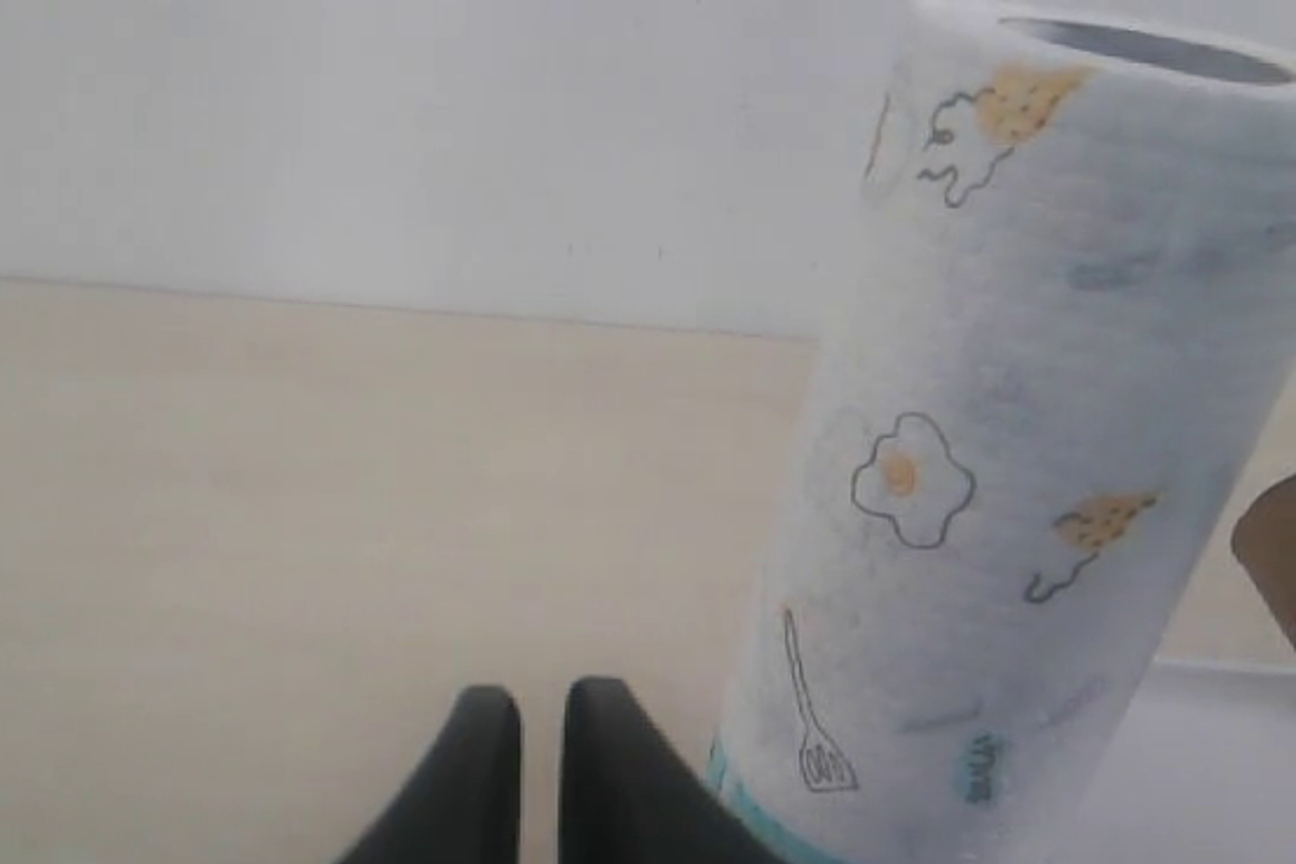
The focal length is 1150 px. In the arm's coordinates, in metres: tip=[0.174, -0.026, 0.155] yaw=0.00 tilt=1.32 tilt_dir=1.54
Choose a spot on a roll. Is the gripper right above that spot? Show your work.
Roll: at (1015, 469)
Where the gripper would land: below the image
Error right in the image: about 0.079 m
Error up in the image: about 0.085 m
Image right, in the arm's axes = (cos(yaw), sin(yaw)) = (cos(0.00), sin(0.00)) = (1.000, 0.000)
Image up, in the arm's axes = (-sin(yaw), cos(yaw)) = (0.000, 1.000)
Move = error right * image right + error up * image up = 0.079 * (1.000, 0.000) + 0.085 * (0.000, 1.000) = (0.079, 0.085) m
New position = tip + move = (0.174, -0.026) + (0.079, 0.085) = (0.253, 0.059) m
Distance to move = sqrt(0.079^2 + 0.085^2) = 0.116 m
Lined up (within 0.02 m)? 0.116 >= 0.02, so no
